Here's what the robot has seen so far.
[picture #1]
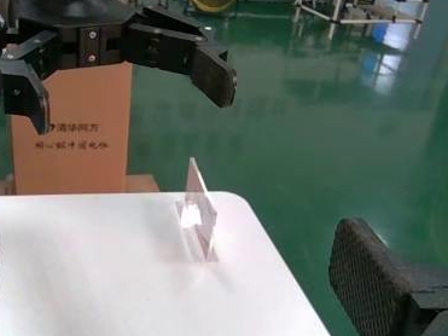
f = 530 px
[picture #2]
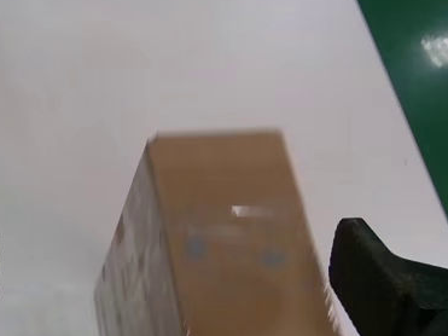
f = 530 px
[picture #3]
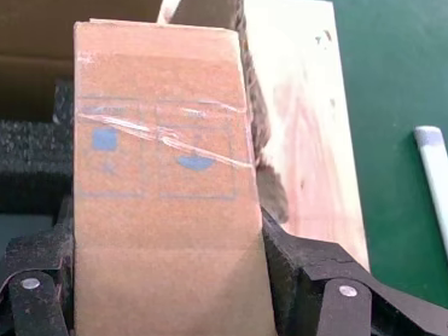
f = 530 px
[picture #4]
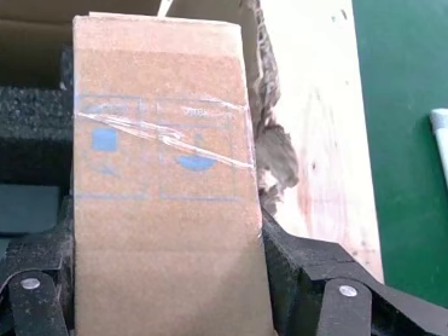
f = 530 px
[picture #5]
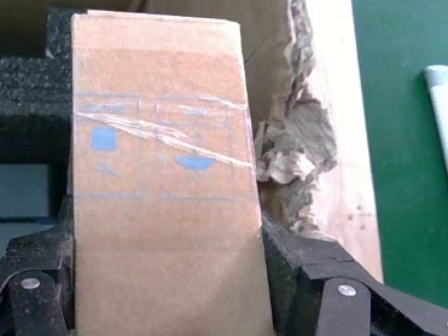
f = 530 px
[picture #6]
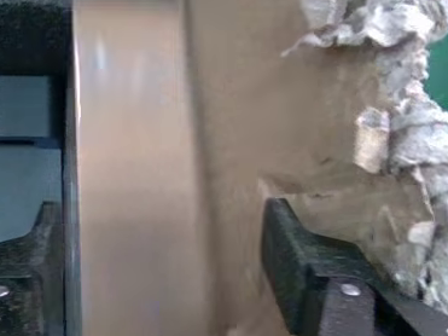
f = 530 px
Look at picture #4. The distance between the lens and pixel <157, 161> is 0.149 m.
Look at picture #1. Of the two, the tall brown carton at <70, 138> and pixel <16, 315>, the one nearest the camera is pixel <16, 315>.
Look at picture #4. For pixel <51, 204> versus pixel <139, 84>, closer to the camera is pixel <139, 84>.
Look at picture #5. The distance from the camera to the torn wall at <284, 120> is 0.185 m.
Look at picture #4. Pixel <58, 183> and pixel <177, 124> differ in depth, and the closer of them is pixel <177, 124>.
